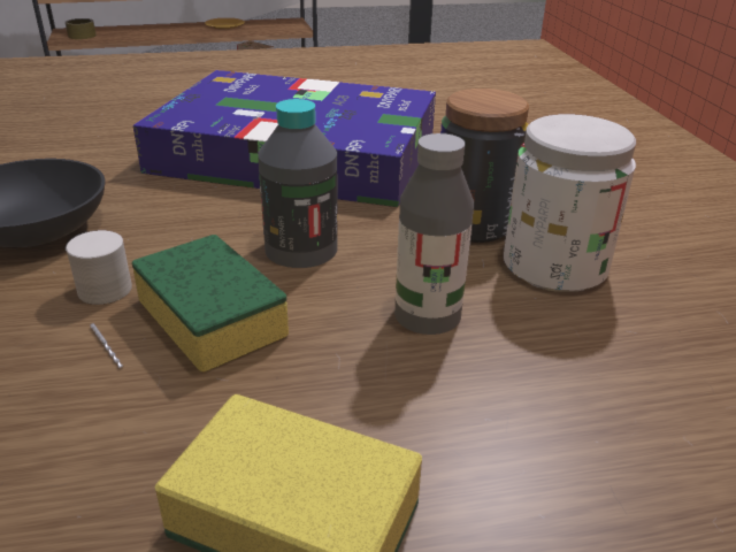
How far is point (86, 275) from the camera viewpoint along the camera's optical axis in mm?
511

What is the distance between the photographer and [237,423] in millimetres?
372

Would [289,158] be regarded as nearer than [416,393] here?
No

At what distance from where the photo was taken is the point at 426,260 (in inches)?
18.48

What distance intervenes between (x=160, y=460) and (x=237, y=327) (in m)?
0.101

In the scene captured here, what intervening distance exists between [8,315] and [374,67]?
70.2cm

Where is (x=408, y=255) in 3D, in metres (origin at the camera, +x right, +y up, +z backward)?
(0.028, 0.014, -0.475)

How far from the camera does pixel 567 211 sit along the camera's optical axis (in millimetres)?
508

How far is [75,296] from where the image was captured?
0.535 m

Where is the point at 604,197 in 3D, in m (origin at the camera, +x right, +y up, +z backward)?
(0.171, 0.057, -0.501)

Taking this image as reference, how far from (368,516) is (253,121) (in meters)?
0.485

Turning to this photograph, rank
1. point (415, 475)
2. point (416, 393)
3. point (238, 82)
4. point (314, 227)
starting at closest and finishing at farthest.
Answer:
point (415, 475) < point (416, 393) < point (314, 227) < point (238, 82)

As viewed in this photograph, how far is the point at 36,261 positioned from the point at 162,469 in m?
0.271

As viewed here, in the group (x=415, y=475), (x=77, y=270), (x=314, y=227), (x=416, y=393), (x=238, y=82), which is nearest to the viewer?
(x=415, y=475)

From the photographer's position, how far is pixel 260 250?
598mm

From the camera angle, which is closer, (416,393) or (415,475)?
(415,475)

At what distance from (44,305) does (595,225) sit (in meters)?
0.418

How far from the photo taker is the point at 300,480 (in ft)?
1.117

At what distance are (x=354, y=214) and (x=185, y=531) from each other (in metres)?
0.371

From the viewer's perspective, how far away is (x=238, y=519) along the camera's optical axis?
12.66 inches

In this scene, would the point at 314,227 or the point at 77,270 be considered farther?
the point at 314,227

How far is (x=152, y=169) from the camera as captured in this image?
71.7 centimetres

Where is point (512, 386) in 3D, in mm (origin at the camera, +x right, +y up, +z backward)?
(95, -73, -457)
